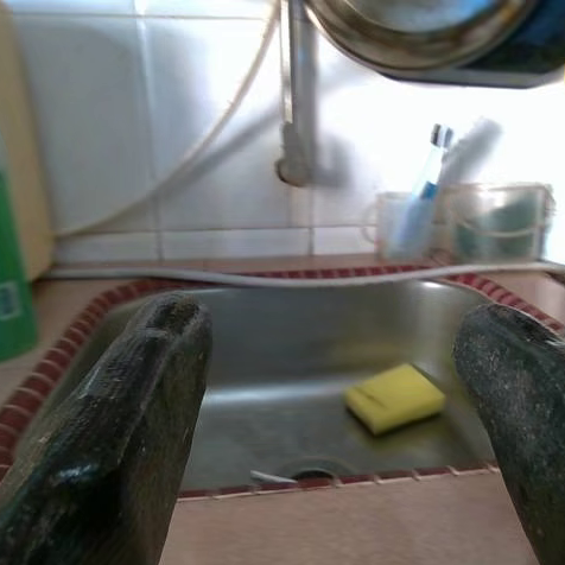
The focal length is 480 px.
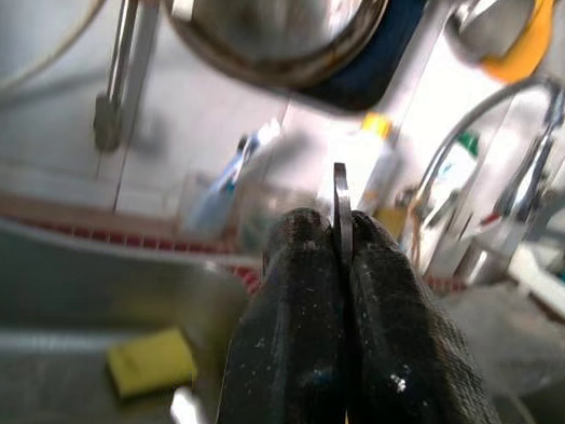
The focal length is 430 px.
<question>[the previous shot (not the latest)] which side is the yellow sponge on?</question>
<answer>right</answer>
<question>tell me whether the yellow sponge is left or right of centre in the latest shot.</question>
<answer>left</answer>
